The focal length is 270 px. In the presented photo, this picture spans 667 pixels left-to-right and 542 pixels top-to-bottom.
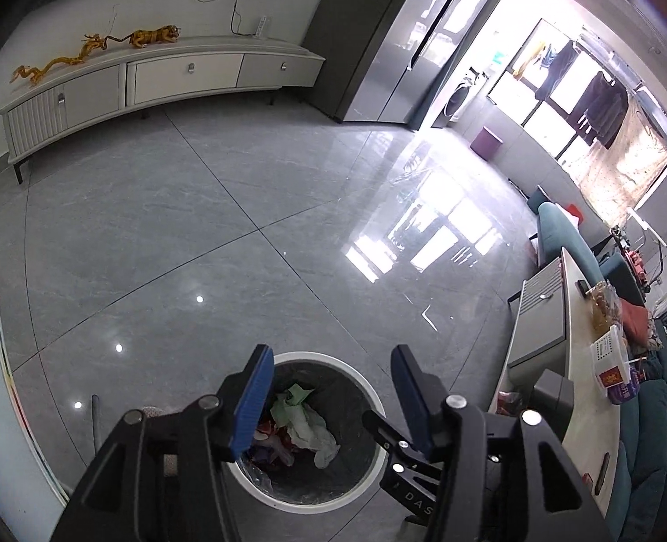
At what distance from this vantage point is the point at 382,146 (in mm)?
1651

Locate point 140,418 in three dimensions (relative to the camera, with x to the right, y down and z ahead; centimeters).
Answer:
(-6.5, 4.9, 6.3)

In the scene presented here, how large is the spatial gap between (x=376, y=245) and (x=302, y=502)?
89.2 cm

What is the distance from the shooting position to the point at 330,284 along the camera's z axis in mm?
841

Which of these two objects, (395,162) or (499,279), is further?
(395,162)

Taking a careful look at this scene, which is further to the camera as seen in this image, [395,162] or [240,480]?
[395,162]

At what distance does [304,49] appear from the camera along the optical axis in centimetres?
132.2

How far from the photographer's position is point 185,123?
3.496 ft

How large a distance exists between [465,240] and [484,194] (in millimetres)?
972

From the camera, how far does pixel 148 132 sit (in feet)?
3.097

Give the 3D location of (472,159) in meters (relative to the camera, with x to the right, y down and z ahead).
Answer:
(1.545, -1.261, 2.556)

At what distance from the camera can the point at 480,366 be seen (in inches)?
34.91

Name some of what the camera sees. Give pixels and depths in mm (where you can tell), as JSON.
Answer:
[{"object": "round white-rimmed trash bin", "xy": [372, 405]}, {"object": "teal sofa", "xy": [644, 445]}, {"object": "white TV cabinet", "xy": [161, 80], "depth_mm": 824}, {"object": "low white table", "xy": [574, 335]}]

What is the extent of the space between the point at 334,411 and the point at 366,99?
5.792ft

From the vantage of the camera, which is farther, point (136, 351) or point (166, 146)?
point (166, 146)

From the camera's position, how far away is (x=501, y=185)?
2534 millimetres

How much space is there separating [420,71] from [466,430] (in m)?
2.226

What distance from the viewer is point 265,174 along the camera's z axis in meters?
1.032
